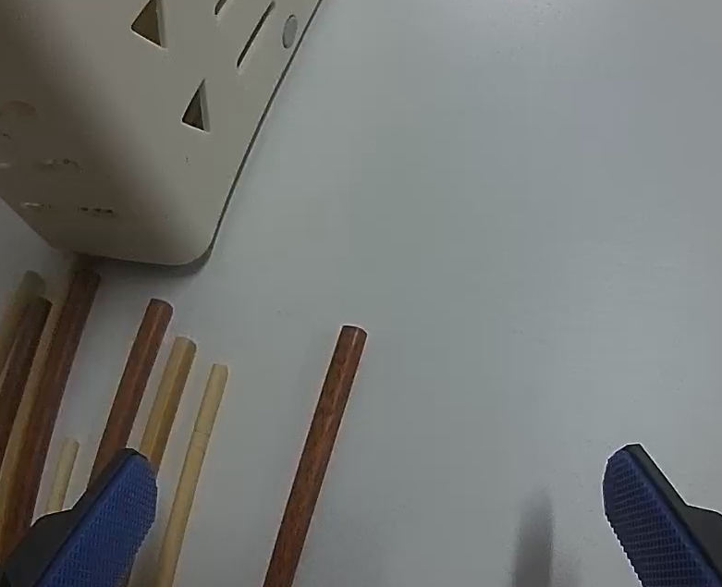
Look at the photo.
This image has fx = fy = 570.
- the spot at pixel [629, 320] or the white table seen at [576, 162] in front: the spot at pixel [629, 320]
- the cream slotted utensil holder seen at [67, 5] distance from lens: 101 mm
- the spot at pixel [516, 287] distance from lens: 165 mm
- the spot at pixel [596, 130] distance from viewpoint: 187 mm
